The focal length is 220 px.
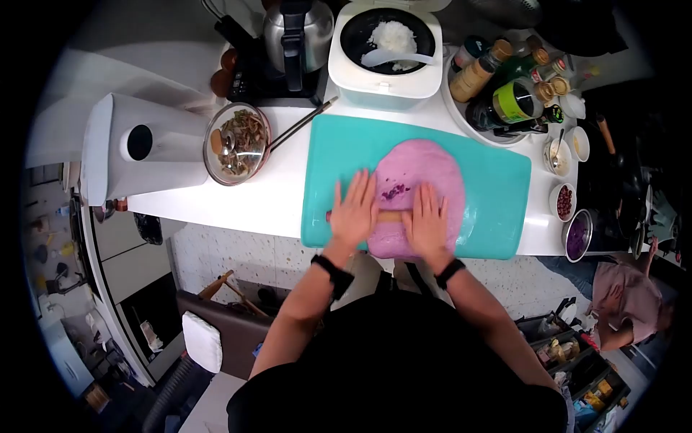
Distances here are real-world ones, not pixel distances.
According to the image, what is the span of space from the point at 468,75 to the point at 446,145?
19.2 centimetres

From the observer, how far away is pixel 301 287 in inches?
15.04

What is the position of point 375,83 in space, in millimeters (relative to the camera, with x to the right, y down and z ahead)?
(29, -227, 331)

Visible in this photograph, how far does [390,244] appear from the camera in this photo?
1.741 feet

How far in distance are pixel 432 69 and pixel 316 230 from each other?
1.444 feet

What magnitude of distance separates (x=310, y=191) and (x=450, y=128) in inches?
14.83

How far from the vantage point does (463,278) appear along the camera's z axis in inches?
16.09

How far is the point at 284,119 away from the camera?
1.628 ft

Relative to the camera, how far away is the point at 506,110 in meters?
0.301

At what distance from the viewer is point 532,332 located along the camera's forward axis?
1.430 metres

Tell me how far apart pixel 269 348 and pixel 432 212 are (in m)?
0.411

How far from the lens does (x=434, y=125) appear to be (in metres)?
0.478

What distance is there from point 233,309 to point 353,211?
3.324 feet

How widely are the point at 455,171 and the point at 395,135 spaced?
0.166m

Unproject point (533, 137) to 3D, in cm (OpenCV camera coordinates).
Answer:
(50.3, -22.6, 45.9)

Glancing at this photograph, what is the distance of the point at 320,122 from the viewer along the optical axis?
0.481 meters

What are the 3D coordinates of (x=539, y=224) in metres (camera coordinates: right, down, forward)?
(0.632, 0.028, 0.586)

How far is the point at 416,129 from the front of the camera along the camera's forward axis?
488 millimetres
